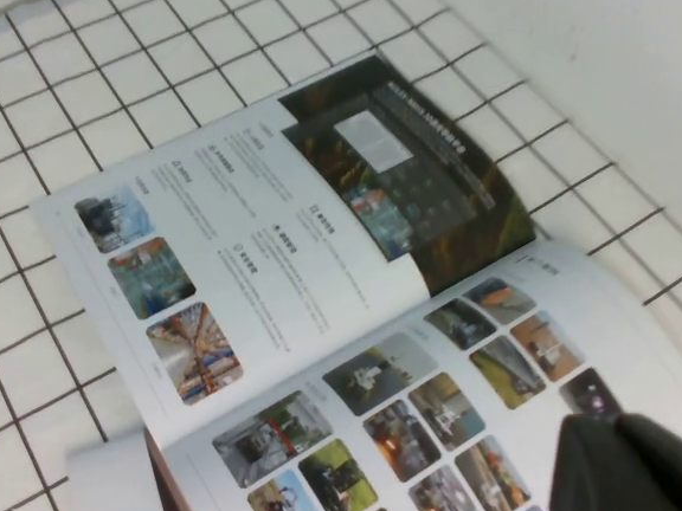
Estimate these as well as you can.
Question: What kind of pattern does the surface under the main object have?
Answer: Black grid lines on white

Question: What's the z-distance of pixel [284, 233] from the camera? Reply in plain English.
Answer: From the viewpoint of this photo, pixel [284, 233] is 49.4 cm away.

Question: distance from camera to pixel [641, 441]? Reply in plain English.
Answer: The scene depth at pixel [641, 441] is 10.3 cm.

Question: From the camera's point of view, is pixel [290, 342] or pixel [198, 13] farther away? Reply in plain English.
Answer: Of pixel [198, 13] and pixel [290, 342], the one farther from the camera is pixel [198, 13].

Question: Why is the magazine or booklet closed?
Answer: It isn't closed; it is lying open with its pages showing.

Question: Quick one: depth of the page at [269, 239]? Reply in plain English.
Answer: Relative to the camera, the page at [269, 239] sits at a depth of 49.1 cm.

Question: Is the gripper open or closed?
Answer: It's not clear, because only a dark, blurry part that may be the gripper shows at the lower right edge.

